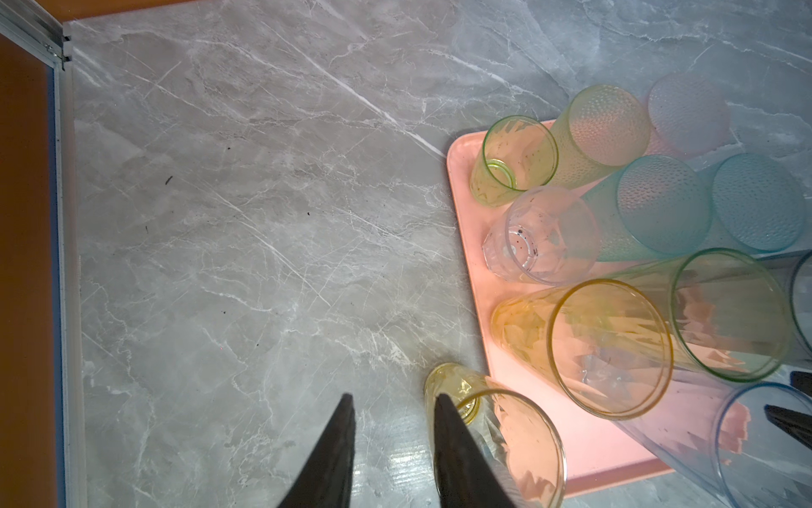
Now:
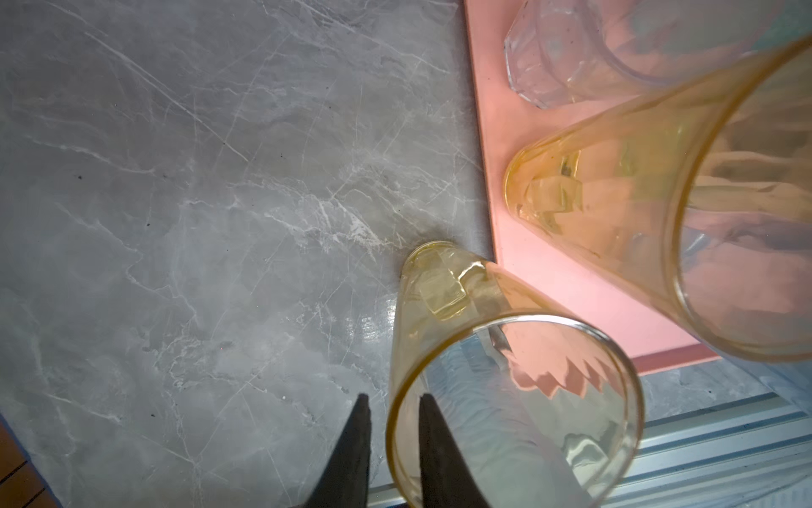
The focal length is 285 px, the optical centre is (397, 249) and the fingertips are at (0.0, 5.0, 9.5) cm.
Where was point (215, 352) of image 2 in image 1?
[279, 450]
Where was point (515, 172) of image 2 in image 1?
[496, 319]
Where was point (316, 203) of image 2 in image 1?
[369, 334]
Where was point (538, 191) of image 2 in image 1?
[508, 332]
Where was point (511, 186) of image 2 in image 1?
[495, 326]
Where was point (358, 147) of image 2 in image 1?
[398, 299]
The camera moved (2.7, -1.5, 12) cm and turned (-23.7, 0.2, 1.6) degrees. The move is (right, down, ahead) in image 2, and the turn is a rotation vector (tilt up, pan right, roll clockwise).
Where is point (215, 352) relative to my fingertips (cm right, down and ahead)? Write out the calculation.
Match in image 1: (279, 450)
Lens distortion: small
Without the rotation = (279, 450) rotated by (23.7, -0.2, -1.6) degrees = (301, 310)
Parallax in x = 301 - 215 = 86 px
Pixels from centre = 301 - 397 = -96 px
Depth = (focal length · move right - pixels from centre · move ahead) / parallax = (285 · 2.7 - (-96) · 12) / 86 = (769.5 - (-1152)) / 86 = 1921.5 / 86 = 22.3 cm
Right of the camera ≈ -14.2 cm
Down from the camera ≈ 7.5 cm
From the fingertips = (right, down, depth) - fingertips = (-14.2, 7.5, 22.3) - (0.0, 5.0, 9.5) = (-14.2, 2.5, 12.8) cm
Between the fingers? no
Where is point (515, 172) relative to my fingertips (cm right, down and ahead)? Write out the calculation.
Match in image 1: (496, 319)
Lens distortion: small, but non-square pixels can throw off triangulation
Estimated depth ≈ 18.7 cm
Right of the camera ≈ 7.8 cm
Down from the camera ≈ -4.7 cm
From the fingertips = (right, down, depth) - fingertips = (7.8, -4.7, 18.7) - (0.0, 5.0, 9.5) = (7.8, -9.7, 9.2) cm
Between the fingers? no
